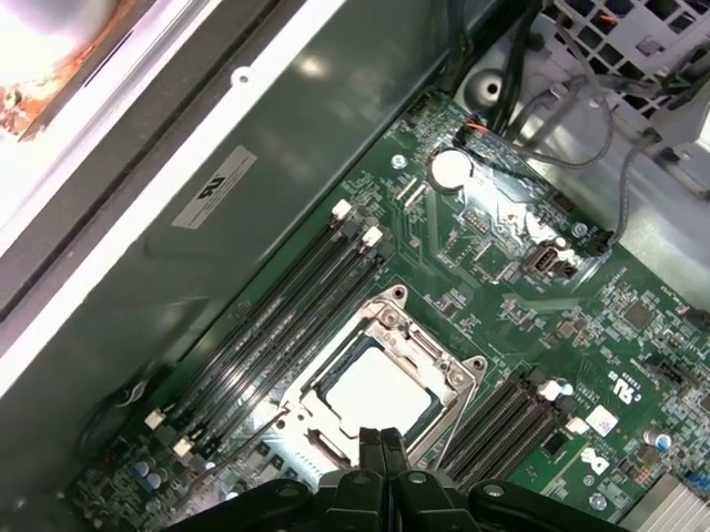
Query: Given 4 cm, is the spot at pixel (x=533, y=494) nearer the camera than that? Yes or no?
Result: no
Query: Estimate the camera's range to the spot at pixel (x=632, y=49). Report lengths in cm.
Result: Maybe 20.4 cm.
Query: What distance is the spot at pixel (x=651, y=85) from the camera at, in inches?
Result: It's roughly 8.2 in from the lens.
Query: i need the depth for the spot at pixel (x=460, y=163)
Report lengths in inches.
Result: I'd say 8.9 in.
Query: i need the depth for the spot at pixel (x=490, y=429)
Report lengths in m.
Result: 0.225 m from the camera.
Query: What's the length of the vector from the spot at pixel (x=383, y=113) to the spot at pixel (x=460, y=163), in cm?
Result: They're about 4.7 cm apart.
